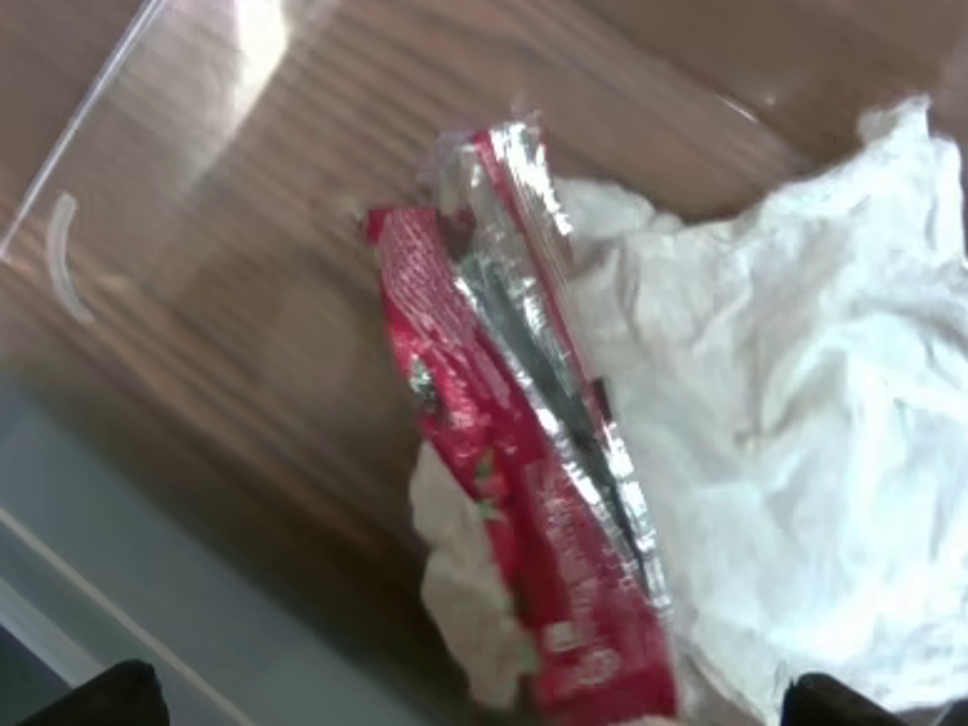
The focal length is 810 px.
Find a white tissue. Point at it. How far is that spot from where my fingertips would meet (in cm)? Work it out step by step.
Where the fingertips would meet: at (469, 709), depth ~ 9.5 cm
White tissue: at (886, 547), depth ~ 17.4 cm
Forward = object depth - fingertip depth = 17.4 - 9.5 = 7.9 cm
Right of the fingertips ~ 8.9 cm
Down from the fingertips ~ -0.7 cm
Straight-line distance = sqrt(forward**2 + right**2 + down**2) = sqrt(7.9**2 + 8.9**2 + (-0.7)**2) = 11.9 cm
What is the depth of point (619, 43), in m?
0.22
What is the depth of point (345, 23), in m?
0.23
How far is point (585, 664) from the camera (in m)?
0.17
